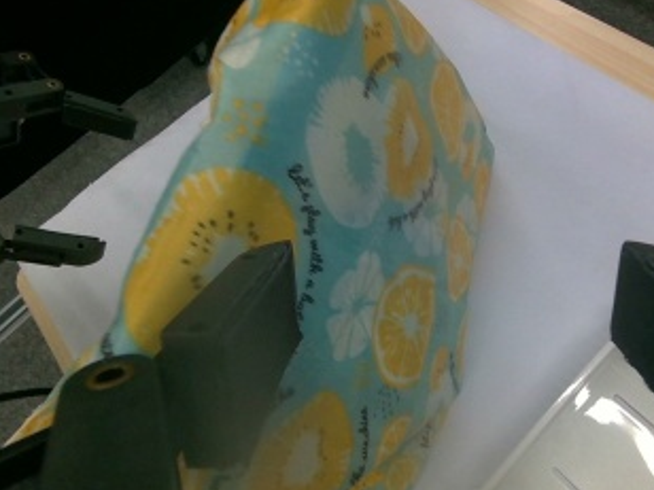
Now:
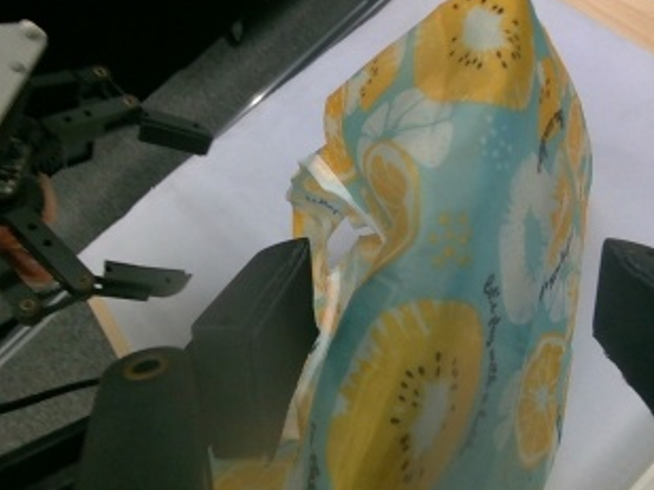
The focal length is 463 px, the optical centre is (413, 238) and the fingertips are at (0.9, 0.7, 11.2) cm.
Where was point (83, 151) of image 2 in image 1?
[9, 133]
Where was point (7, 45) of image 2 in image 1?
out of view
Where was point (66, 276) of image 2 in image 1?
out of view
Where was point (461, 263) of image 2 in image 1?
[254, 141]
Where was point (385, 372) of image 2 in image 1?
[180, 223]
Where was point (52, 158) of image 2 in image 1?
out of view
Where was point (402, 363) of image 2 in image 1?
[196, 216]
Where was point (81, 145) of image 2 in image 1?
[4, 124]
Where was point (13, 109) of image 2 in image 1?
out of view
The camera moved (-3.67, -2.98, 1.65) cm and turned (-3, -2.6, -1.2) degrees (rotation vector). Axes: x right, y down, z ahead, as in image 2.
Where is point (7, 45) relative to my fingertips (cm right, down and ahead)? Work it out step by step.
Match in image 1: out of view, so can't triangulate
Depth by eye ≈ 22.4 cm
Right of the camera ≈ -19.8 cm
Down from the camera ≈ -9.4 cm
Offset = (right, down, depth) − fingertips = (-19.8, -9.4, 22.4) − (0.9, 0.7, 11.2) = (-20.7, -10.1, 11.2) cm
Between the fingers? no
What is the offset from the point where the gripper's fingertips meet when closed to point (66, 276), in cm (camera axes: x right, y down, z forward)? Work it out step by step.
Match in image 1: out of view, so can't triangulate
Depth by eye ≈ 21.4 cm
Right of the camera ≈ -16.2 cm
Down from the camera ≈ 1.8 cm
Offset = (right, down, depth) − fingertips = (-16.2, 1.8, 21.4) − (0.9, 0.7, 11.2) = (-17.1, 1.1, 10.2) cm
Between the fingers? no
